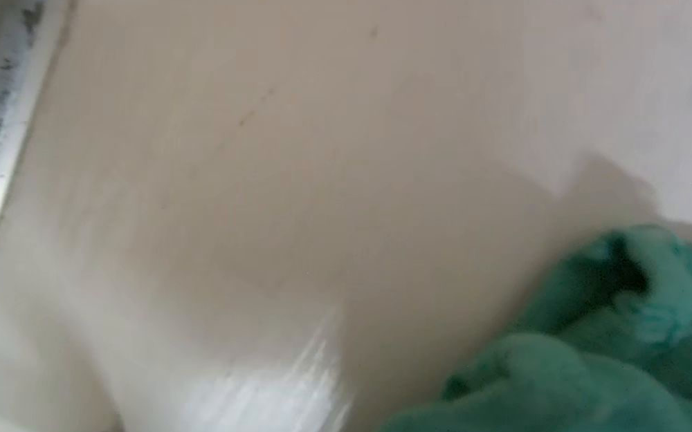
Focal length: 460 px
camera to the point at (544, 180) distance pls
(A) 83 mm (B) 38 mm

A

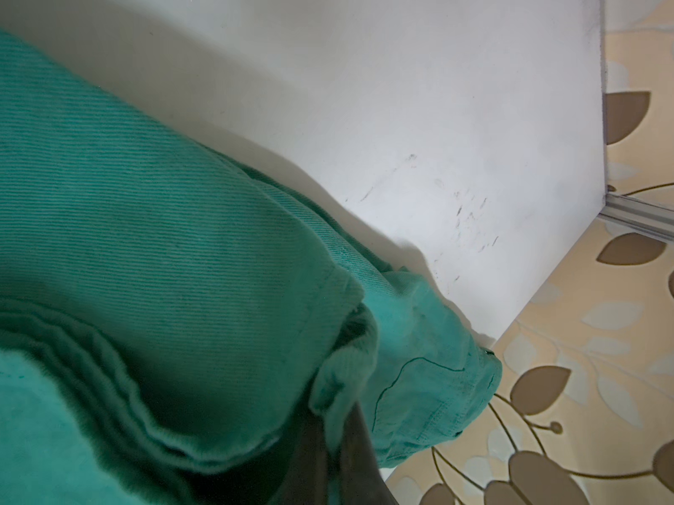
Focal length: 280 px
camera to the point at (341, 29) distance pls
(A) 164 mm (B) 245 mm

A

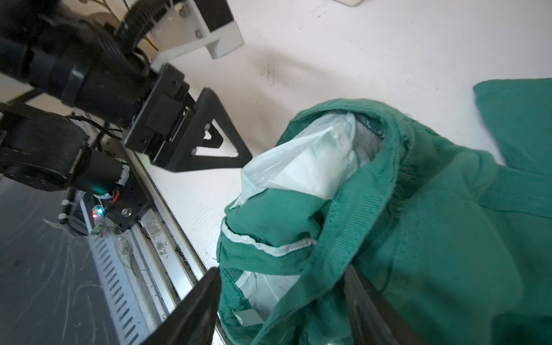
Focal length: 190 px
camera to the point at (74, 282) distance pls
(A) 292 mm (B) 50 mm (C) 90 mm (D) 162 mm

A

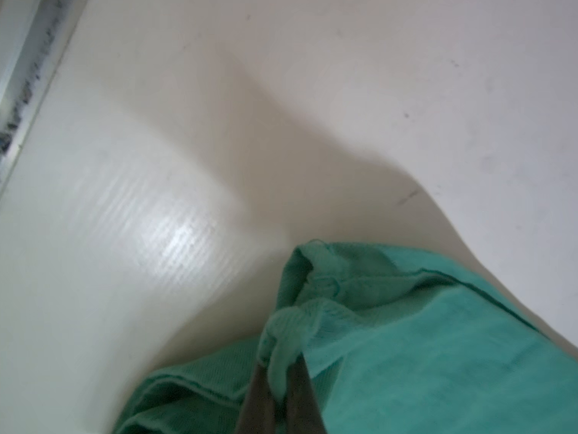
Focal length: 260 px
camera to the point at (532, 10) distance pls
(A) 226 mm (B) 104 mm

B

